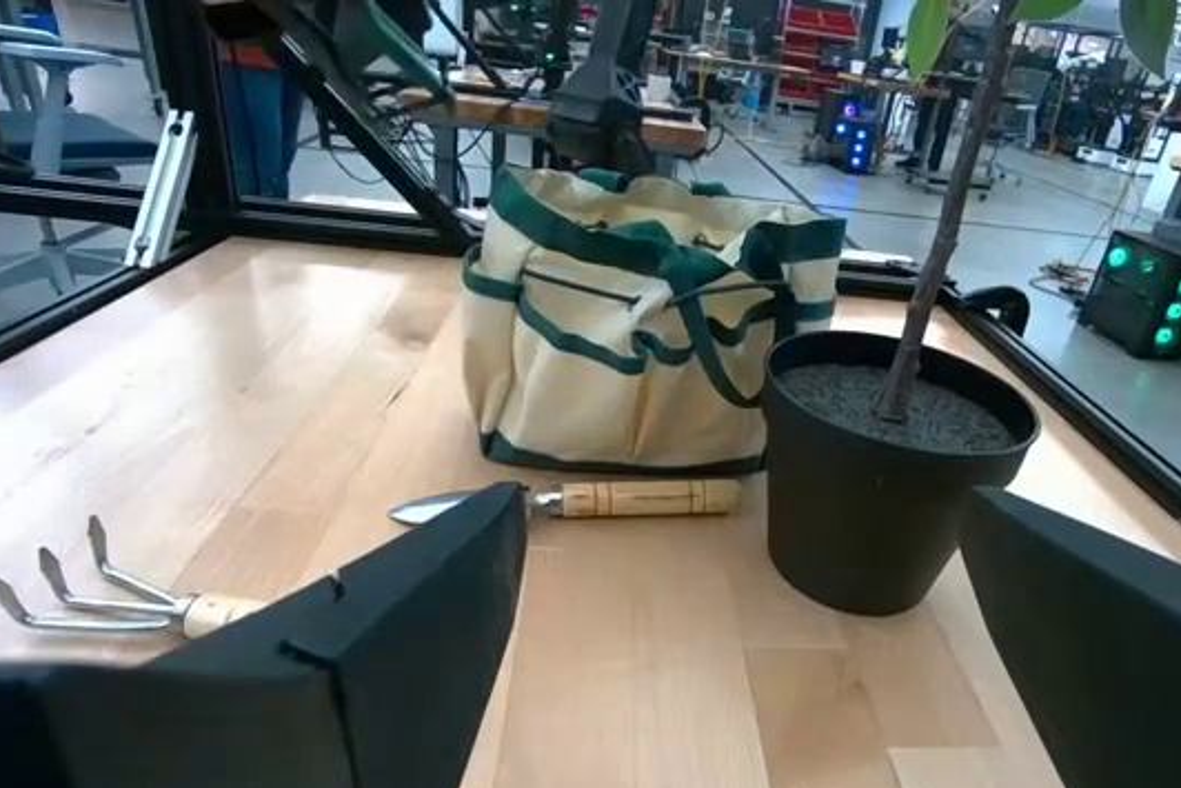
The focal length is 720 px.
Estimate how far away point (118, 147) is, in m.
2.027
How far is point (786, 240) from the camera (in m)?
0.351
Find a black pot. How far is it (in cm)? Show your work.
Pixel: (869, 498)
Edges: (769, 472), (1015, 472)
Apparent size = 1015 − 769 = 246 px
True size ≈ 9.9 cm
Distance = focal length × true size / apparent size = 720 × 9.9 / 246 = 29.0 cm
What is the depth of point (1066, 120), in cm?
463.7
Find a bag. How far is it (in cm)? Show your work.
Pixel: (640, 278)
Edges: (464, 307), (772, 342)
Apparent size = √((772 − 464)² + (342 − 307)²) = 310 px
True size ≈ 15.5 cm
Distance = focal length × true size / apparent size = 720 × 15.5 / 310 = 36.0 cm
